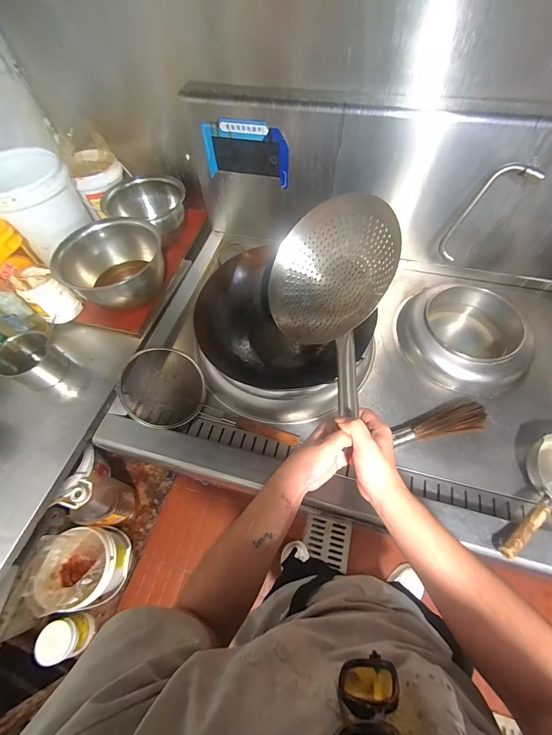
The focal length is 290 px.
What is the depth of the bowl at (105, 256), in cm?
85.9
